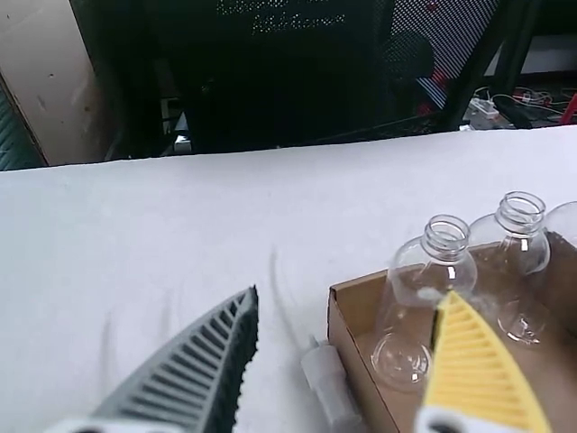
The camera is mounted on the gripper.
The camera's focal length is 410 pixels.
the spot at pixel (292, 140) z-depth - 25 in
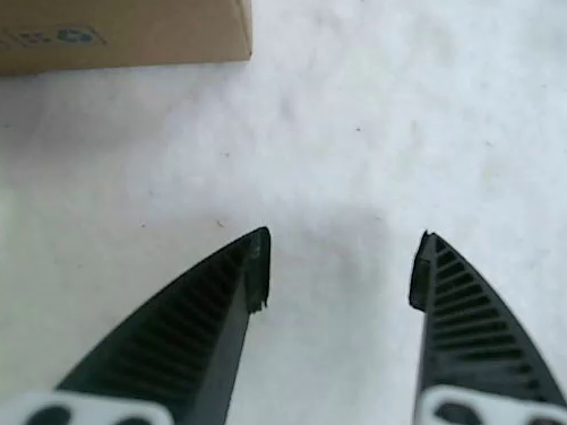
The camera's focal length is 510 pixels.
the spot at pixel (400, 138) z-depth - 7 in
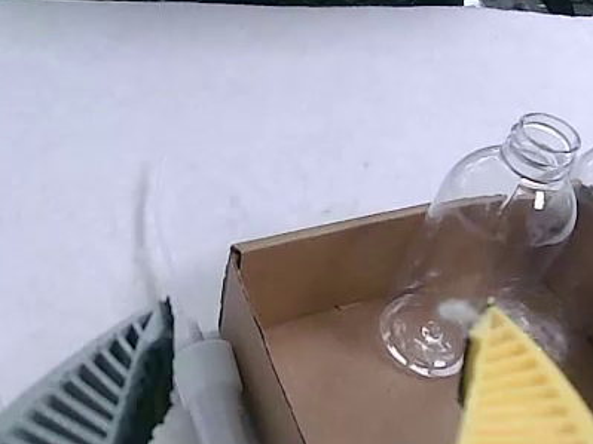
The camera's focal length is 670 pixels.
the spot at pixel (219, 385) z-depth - 9 in
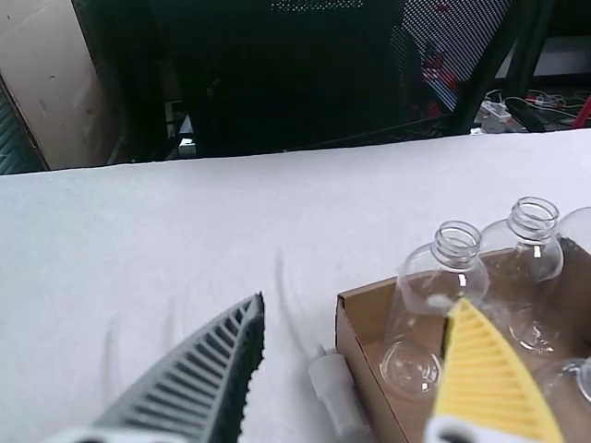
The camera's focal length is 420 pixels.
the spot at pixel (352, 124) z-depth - 25 in
